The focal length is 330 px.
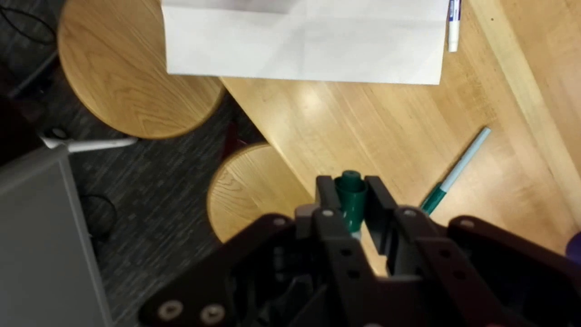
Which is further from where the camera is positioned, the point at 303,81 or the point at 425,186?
the point at 425,186

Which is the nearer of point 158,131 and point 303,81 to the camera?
point 303,81

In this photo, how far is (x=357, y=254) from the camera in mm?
95

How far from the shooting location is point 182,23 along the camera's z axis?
13.77 inches

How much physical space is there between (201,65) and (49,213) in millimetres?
1082

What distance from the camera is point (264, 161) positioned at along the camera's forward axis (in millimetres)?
758

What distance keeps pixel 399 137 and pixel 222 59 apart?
225 mm

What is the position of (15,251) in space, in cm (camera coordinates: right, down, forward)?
(-82.4, 26.1, 99.5)

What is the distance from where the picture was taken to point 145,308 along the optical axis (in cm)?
8.0

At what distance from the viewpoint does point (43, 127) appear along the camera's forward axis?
1.399m

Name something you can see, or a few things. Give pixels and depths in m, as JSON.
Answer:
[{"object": "green marker", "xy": [352, 205], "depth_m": 0.155}]

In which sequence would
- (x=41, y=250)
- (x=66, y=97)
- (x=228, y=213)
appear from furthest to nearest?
(x=66, y=97) → (x=41, y=250) → (x=228, y=213)

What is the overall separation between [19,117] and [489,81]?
155.7 centimetres

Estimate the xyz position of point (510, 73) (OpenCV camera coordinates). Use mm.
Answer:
(249, -103, 379)

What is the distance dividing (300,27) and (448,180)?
0.256 m

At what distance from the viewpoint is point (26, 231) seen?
1.032 m

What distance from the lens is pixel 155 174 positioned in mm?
1501

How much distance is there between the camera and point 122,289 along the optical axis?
5.653 feet
